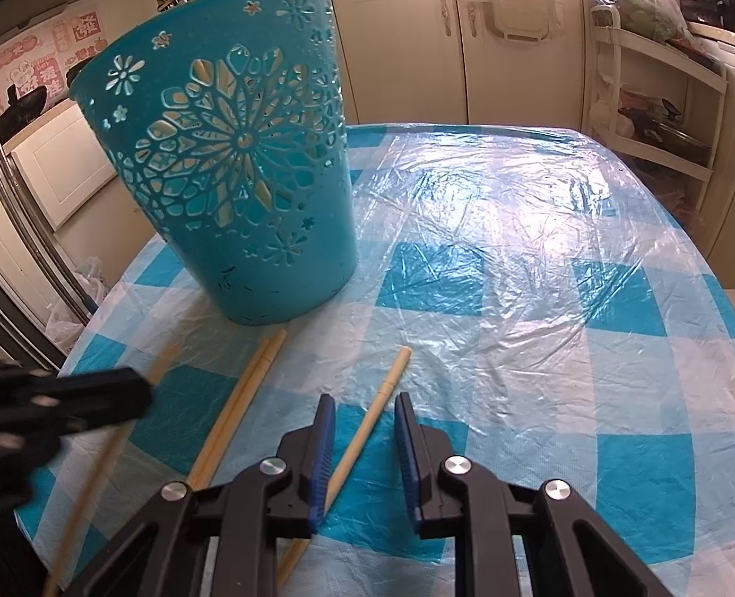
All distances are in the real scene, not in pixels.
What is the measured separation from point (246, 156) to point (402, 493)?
136 mm

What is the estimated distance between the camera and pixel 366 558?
3.37 inches

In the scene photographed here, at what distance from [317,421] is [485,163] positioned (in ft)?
0.870

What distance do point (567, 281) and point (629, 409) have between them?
0.264ft

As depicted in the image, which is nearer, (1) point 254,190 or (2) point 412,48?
(1) point 254,190

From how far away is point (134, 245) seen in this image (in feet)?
3.290

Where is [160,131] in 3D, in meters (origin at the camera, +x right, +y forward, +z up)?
(-0.072, 0.087, 0.060)

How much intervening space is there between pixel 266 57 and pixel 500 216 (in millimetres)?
178

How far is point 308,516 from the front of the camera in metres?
0.063

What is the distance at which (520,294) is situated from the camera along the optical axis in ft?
0.521

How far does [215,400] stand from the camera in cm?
14.3

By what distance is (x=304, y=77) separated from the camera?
0.335 feet

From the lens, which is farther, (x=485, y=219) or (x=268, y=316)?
(x=485, y=219)

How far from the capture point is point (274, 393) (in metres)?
0.142

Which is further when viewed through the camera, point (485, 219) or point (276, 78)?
point (485, 219)

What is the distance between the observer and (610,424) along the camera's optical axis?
0.100m

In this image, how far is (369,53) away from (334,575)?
1.127 m

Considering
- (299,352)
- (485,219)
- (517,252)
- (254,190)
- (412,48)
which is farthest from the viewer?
(412,48)

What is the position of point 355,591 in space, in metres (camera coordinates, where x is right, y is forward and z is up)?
(-0.004, 0.077, -0.098)

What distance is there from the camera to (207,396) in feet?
0.478

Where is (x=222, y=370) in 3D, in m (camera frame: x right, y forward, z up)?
(-0.076, 0.156, -0.037)

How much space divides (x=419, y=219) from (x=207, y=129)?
0.155 meters

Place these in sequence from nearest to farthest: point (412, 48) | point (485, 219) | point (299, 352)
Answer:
point (299, 352) → point (485, 219) → point (412, 48)
